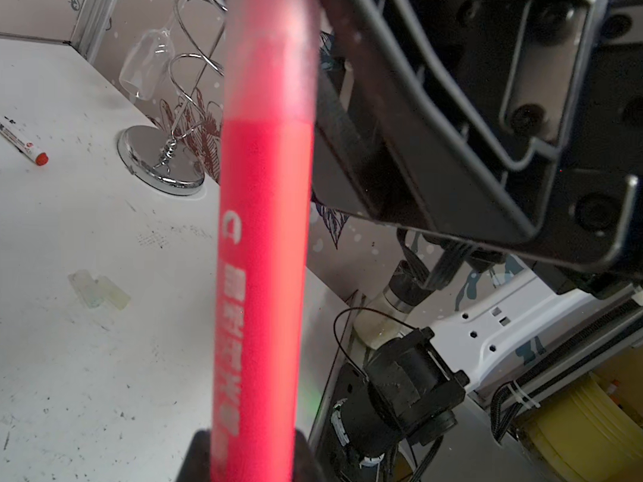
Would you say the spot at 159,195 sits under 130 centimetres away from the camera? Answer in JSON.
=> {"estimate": true}
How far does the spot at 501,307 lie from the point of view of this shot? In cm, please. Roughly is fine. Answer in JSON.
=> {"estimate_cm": 42}
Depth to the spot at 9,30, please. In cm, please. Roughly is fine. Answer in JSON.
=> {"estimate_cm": 60}
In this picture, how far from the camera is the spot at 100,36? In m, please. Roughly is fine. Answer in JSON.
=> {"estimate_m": 0.74}
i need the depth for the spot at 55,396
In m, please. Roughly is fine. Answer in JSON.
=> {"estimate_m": 0.29}
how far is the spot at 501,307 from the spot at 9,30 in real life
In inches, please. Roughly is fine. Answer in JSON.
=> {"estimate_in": 33}
